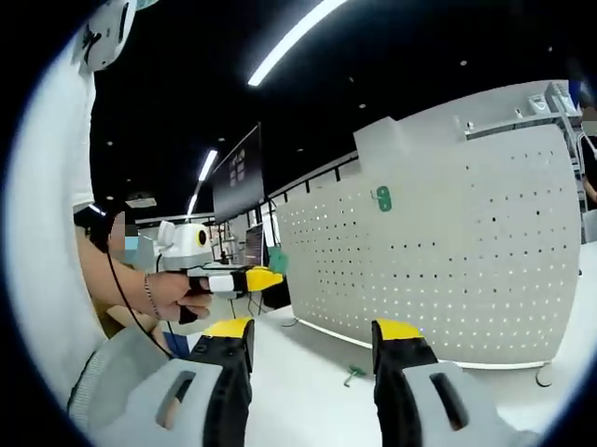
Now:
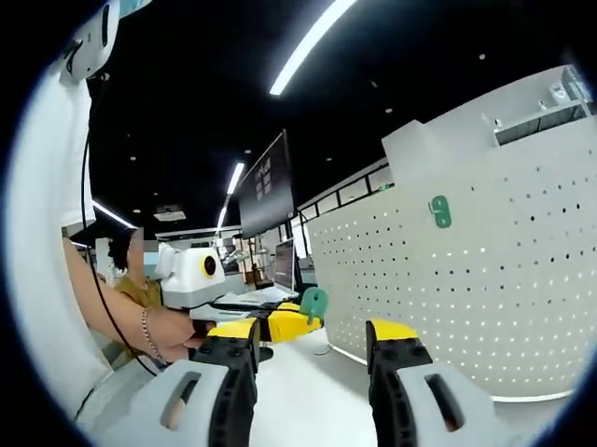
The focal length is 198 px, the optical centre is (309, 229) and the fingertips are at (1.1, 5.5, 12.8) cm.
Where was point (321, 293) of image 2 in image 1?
[283, 255]
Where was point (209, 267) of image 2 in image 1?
[201, 239]
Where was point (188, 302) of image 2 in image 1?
[186, 264]
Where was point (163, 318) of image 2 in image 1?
[163, 279]
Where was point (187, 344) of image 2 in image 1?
[181, 301]
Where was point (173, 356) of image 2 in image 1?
[169, 314]
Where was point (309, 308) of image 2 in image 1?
[274, 266]
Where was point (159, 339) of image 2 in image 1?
[158, 297]
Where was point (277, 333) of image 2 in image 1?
[252, 283]
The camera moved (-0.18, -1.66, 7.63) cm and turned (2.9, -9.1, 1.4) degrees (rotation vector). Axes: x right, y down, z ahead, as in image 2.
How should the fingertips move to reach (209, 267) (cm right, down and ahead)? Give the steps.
In image 1: (201, 239)
Lens distortion: too large to triangulate
Depth by eye ≈ 20.0 cm
Right of the camera ≈ -11.3 cm
Down from the camera ≈ 4.4 cm
Offset = (right, down, depth) - fingertips = (-11.3, 4.4, 20.0) - (1.1, 5.5, 12.8) = (-12.4, -1.1, 7.2) cm
Between the fingers? no
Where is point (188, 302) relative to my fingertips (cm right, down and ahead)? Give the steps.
In image 1: (186, 264)
Lens distortion: noticeable, but triangulation still works here
With the camera's turn undone = (186, 264) rotated by (-2.9, 9.1, -1.4) degrees = (226, 274)
Disparity in x = 226 - 188 = 38 px
Pixels from centre = 226 - 309 = -83 px
Depth = (focal length * move right - pixels from centre * move ahead) / disparity = (198 * (-0.18) - (-83) * 7.63) / 38 = (-35.64 - (-633.29)) / 38 = 597.65 / 38 = 15.7 cm
Right of the camera ≈ -11.8 cm
Down from the camera ≈ 7.1 cm
Offset = (right, down, depth) - fingertips = (-11.8, 7.1, 15.7) - (1.1, 5.5, 12.8) = (-12.9, 1.6, 2.9) cm
Between the fingers? no
